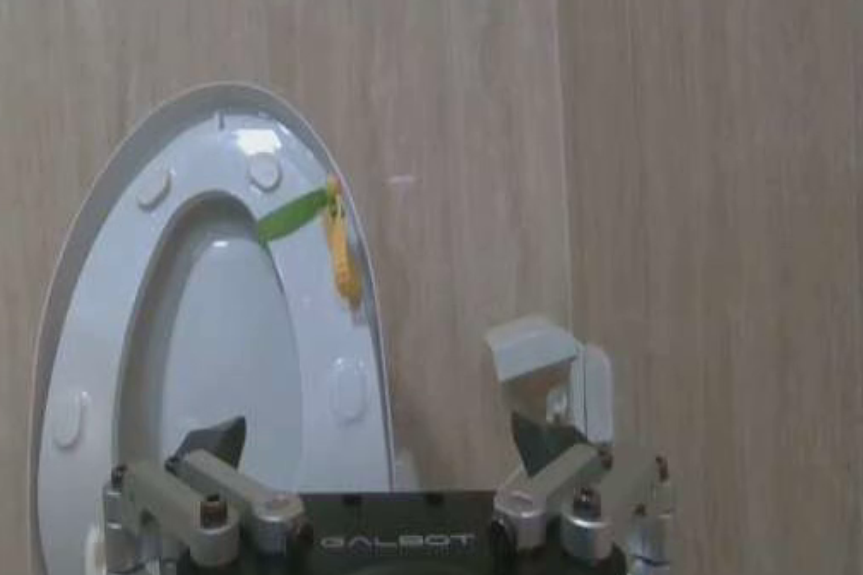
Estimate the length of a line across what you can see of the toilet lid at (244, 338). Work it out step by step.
True size ≈ 38.0 cm
Endpoints: (36, 363), (377, 323)
Size in the image = √((377 − 36)² + (363 − 323)²) = 343 px
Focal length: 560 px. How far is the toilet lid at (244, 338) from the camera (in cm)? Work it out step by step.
Depth = focal length × true size / size in the image = 560 × 38.0 / 343 = 62.0 cm
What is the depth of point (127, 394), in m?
0.612
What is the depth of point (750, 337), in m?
0.448
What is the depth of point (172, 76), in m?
0.914
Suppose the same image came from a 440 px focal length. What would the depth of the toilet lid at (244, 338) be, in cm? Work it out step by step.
Depth = focal length × true size / size in the image = 440 × 38.0 / 343 = 48.7 cm
